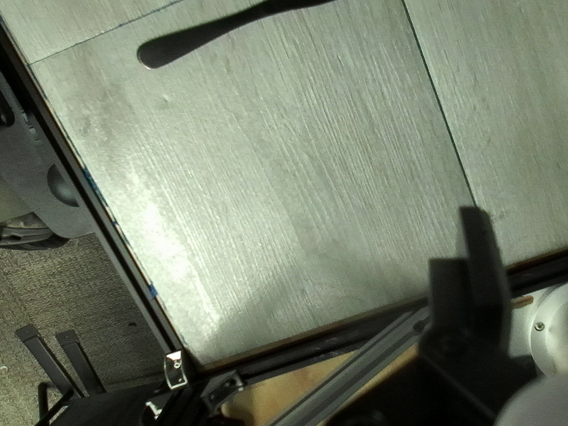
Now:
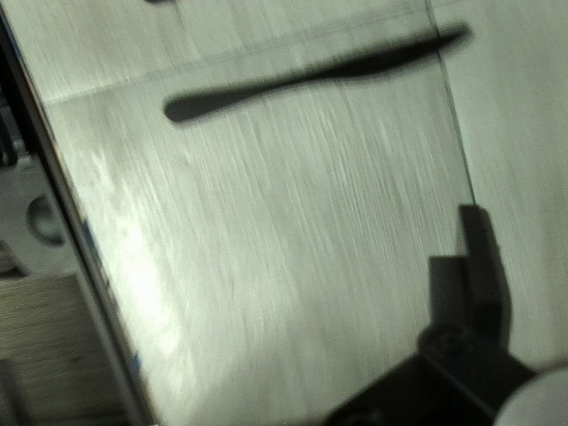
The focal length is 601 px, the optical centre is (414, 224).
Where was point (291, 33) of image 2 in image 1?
out of view
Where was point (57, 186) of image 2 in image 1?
[56, 141]
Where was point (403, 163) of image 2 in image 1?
[368, 80]
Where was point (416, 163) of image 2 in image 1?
[381, 78]
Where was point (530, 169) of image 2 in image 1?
[492, 72]
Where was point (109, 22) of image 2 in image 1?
out of view
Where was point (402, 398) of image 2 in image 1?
on the gripper
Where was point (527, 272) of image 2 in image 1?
[501, 174]
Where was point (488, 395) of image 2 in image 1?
on the gripper
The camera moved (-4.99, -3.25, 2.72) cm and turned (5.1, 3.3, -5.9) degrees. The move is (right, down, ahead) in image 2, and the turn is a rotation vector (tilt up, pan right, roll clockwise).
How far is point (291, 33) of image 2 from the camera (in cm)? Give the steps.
In image 1: out of view, so can't triangulate
Depth ≈ 46.7 cm
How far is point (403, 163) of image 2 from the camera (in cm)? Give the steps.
In image 1: (368, 80)
Lens distortion: small
Corrected for the turn = (368, 80) rotated by (-5.1, -3.3, 5.9) degrees = (346, 129)
Shift in x = 346 - 403 = -57 px
Pixels from centre = 346 - 414 = -68 px
Depth = (focal length × move right - pixels from centre × move ahead) / shift = (601 × (-4.99) - (-68) × 2.72) / (-57) = (-2998.99 - (-184.96)) / (-57) = -2814.03 / (-57) = 49.4 cm
